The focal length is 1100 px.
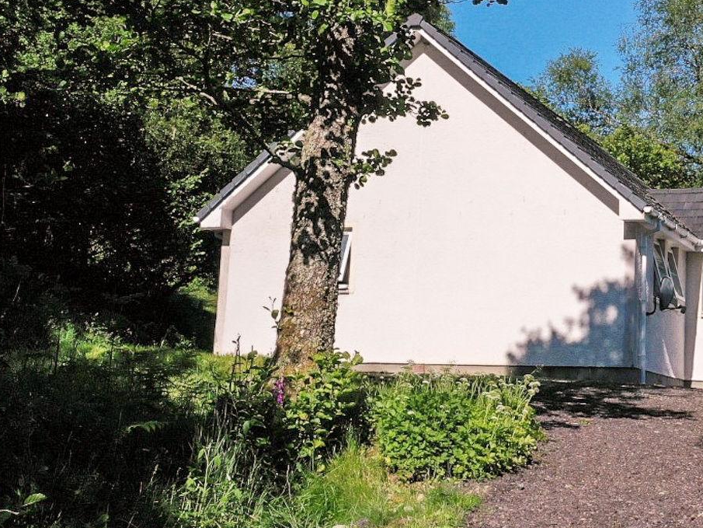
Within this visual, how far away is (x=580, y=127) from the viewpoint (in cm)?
4257

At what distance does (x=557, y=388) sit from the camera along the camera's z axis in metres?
16.7

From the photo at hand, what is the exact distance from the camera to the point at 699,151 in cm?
3969

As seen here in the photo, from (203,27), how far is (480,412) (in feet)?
16.0

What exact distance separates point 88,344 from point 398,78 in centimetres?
557

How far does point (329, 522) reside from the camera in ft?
28.4

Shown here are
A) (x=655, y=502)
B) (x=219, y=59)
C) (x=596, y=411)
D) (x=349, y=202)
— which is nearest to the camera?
(x=655, y=502)

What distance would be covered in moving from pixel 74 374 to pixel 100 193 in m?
6.30

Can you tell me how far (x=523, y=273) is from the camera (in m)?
19.5

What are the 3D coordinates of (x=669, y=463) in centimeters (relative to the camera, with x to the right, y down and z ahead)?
(316, 199, 1075)

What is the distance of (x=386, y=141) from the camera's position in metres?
20.9

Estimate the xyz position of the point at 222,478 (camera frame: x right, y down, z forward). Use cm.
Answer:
(-91, 154, 836)

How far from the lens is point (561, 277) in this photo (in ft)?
62.8

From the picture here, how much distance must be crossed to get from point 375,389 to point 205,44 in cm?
403

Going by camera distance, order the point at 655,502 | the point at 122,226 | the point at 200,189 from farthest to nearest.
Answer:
the point at 200,189 → the point at 122,226 → the point at 655,502

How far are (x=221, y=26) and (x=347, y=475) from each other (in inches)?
189

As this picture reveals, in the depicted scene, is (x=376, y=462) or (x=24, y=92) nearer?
(x=376, y=462)

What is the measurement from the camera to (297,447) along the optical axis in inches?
384

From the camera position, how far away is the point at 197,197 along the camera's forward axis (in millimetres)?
29602

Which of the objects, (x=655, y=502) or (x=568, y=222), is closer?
(x=655, y=502)

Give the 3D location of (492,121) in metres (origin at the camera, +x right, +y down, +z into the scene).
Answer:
(2.55, -2.58, 19.69)

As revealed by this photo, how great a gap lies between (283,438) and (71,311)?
312 inches

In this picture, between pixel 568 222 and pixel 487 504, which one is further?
pixel 568 222
